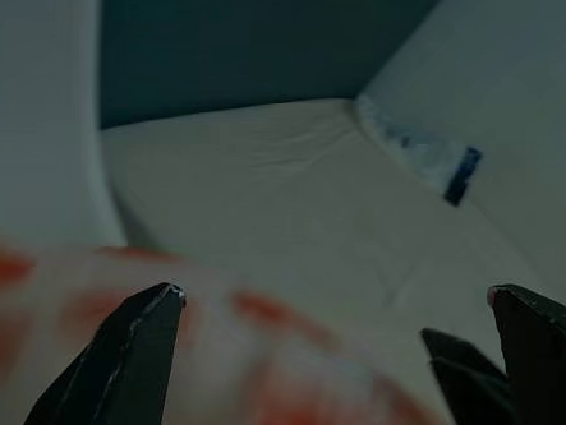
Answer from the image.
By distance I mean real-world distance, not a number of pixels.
- How far is it from the spot at pixel <113, 416> over to the spot at pixel <358, 213>?
- around 82.1 centimetres
- what depth is the spot at pixel <290, 197> at
- around 83.0 centimetres
- The spot at pixel <443, 301> closer than 40 centimetres to the lens? Answer yes or no.
- no
- In this picture, how far from the camera is the spot at pixel <320, 225>?
- around 82.0 centimetres
- Relative to the spot at pixel <113, 416>, how far back does the spot at pixel <265, 133> sit?
- around 82.5 centimetres
- Find the distance between the spot at pixel <354, 118> and the camera.
- around 114.6 centimetres
